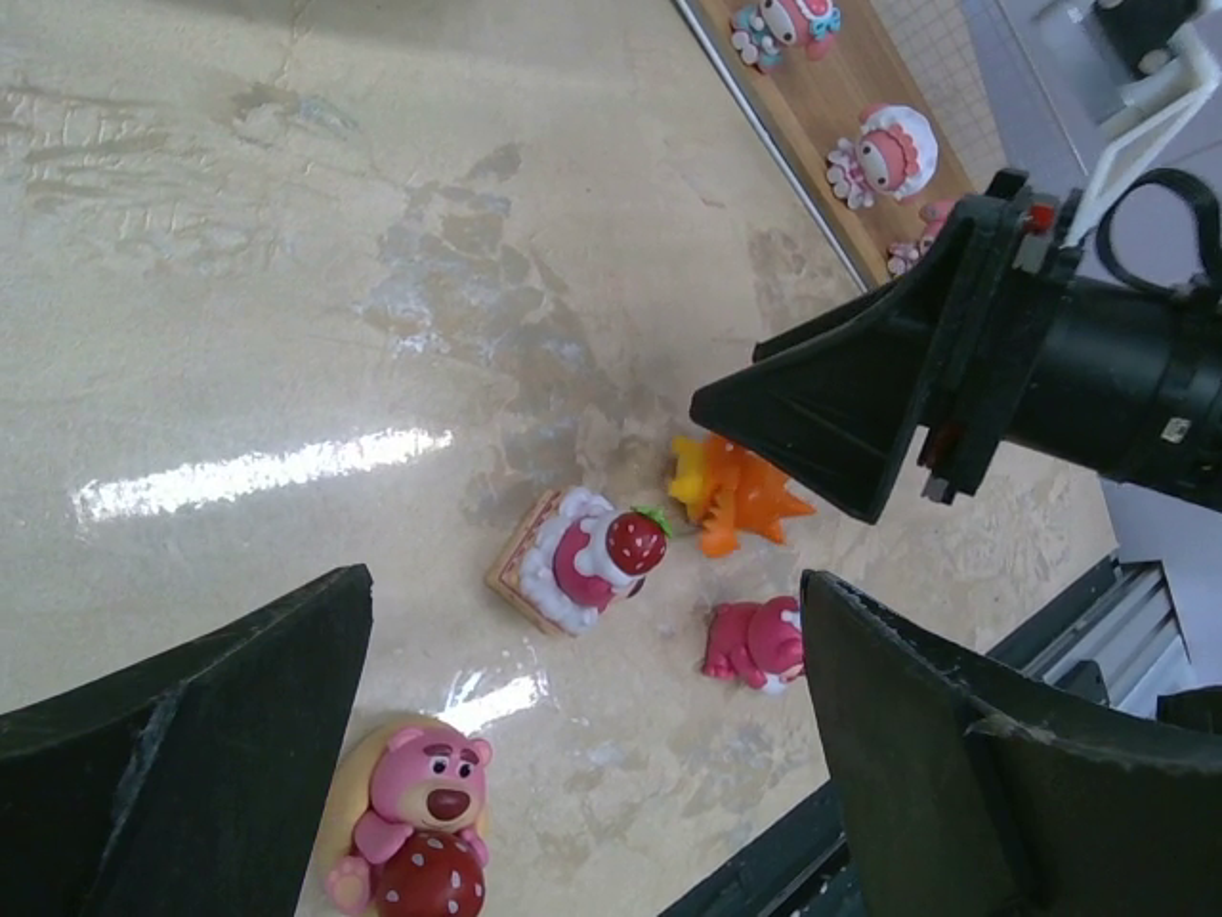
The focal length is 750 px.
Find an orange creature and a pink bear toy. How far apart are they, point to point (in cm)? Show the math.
Orange creature: pixel (732, 491), depth ≈ 33.5 cm
Pink bear toy: pixel (753, 639), depth ≈ 32.3 cm
Offset across the image ≈ 6.4 cm
Depth offset = 33.5 − 32.3 = 1.2 cm
Total distance = √(offset across the image² + depth offset²) = √(6.4² + 1.2²) = 6.5 cm
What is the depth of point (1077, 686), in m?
0.542
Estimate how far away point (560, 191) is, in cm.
34.7
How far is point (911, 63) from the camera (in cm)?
55.5
